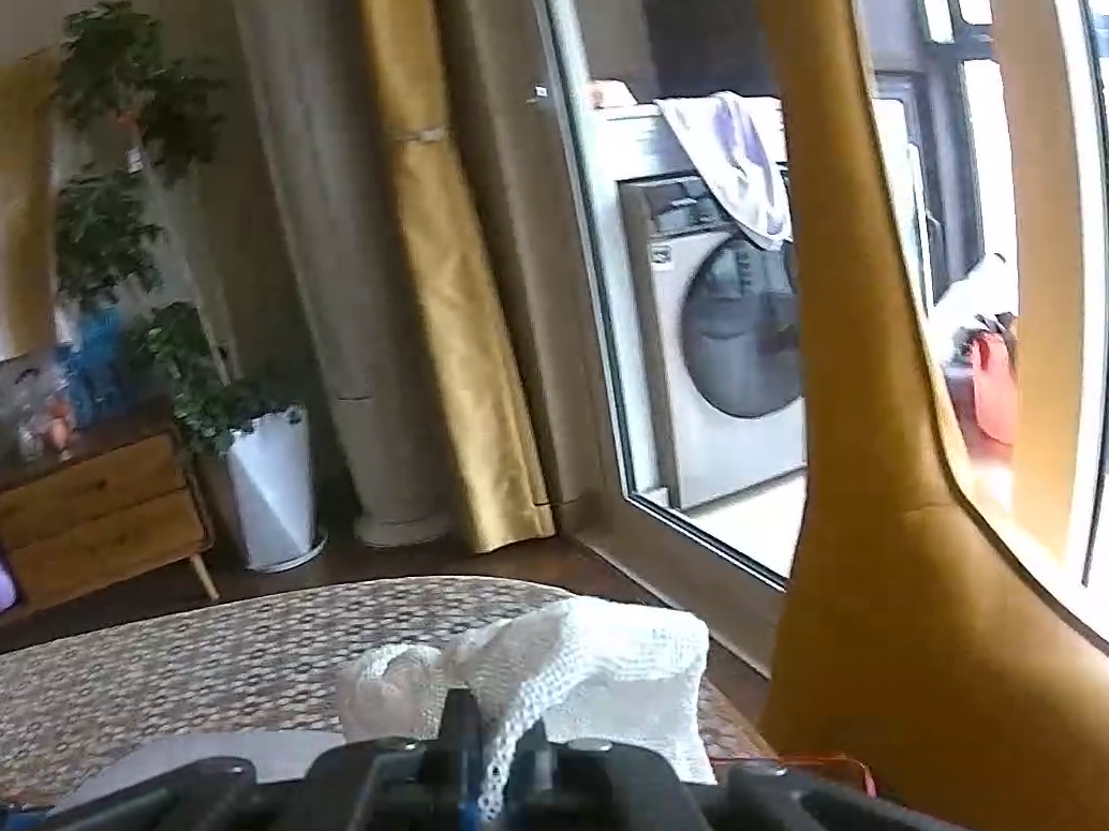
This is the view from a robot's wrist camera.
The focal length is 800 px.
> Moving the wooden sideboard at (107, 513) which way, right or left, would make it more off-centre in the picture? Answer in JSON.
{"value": "left"}
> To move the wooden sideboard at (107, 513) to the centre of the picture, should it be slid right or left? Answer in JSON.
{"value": "right"}
